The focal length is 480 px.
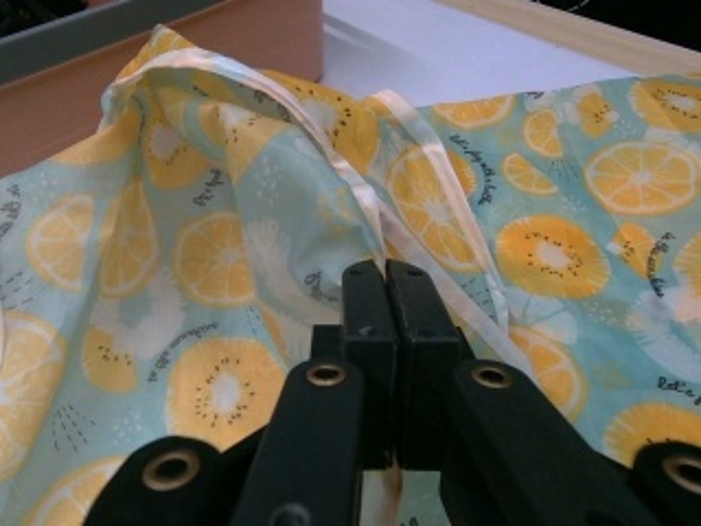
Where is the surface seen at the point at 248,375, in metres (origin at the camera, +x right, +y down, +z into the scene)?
(-0.040, 0.044, 0.184)

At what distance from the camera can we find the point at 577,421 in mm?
168

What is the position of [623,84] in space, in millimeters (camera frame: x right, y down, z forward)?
(152, -100, 271)

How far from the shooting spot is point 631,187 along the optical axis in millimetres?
238

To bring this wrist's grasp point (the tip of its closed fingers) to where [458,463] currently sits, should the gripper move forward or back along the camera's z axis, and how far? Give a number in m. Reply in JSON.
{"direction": "back", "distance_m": 0.046}

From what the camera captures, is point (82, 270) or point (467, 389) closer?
point (467, 389)

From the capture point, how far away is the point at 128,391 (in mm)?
181

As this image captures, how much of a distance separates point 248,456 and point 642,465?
4.9 cm

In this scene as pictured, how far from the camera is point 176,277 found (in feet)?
0.643

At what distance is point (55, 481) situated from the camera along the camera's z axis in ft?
0.536

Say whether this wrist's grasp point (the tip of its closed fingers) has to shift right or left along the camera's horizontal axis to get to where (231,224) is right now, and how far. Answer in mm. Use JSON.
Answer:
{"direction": "left", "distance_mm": 53}

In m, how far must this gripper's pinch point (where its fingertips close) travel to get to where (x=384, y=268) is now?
0.008

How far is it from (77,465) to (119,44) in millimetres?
182

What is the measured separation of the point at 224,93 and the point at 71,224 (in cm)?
8.1

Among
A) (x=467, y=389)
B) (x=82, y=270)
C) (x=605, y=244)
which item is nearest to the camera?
(x=467, y=389)

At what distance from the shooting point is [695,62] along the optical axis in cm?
35.8

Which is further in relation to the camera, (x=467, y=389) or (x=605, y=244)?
(x=605, y=244)

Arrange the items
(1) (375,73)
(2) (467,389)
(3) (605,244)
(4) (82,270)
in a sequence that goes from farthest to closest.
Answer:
1. (1) (375,73)
2. (3) (605,244)
3. (4) (82,270)
4. (2) (467,389)

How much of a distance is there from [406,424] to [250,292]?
131 millimetres

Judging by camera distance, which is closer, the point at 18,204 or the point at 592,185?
the point at 18,204

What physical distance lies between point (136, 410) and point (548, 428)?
16.3 centimetres

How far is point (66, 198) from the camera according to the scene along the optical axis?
0.548 ft

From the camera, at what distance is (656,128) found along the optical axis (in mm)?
253

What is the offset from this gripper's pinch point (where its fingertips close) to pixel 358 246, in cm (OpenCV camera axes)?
(-0.3, -1.1, 0.6)

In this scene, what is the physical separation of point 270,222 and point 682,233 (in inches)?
7.48

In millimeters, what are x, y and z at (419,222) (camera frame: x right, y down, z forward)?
(28, -17, 197)

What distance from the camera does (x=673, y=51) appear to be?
14.52 inches
